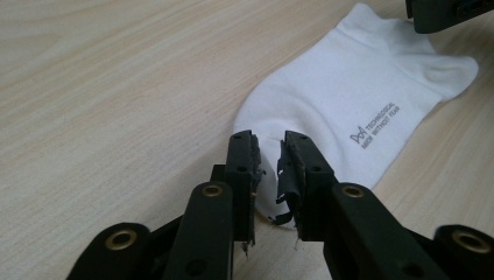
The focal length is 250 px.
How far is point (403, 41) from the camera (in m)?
0.181
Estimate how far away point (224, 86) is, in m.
0.142
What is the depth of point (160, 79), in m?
0.137
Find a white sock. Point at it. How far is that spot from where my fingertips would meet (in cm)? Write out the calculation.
Where the fingertips would meet: at (268, 156), depth ≈ 11.4 cm
White sock: at (352, 96), depth ≈ 15.3 cm
Forward = object depth - fingertip depth = 15.3 - 11.4 = 3.9 cm
Right of the fingertips ≈ 5.4 cm
Down from the fingertips ≈ -3.4 cm
Straight-line distance = sqrt(forward^2 + right^2 + down^2) = sqrt(3.9^2 + 5.4^2 + (-3.4)^2) = 7.5 cm
